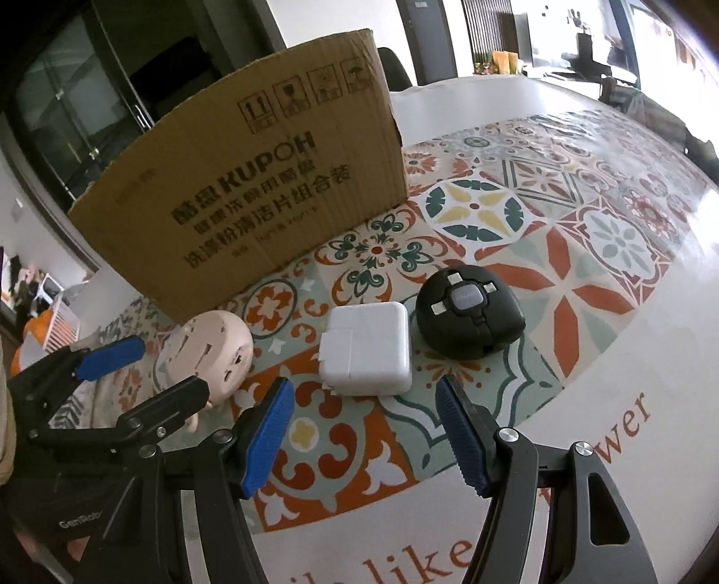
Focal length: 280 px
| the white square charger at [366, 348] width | 4.4 centimetres |
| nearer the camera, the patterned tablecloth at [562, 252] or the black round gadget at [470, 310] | the black round gadget |
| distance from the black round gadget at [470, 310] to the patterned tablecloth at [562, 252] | 10.5 centimetres |
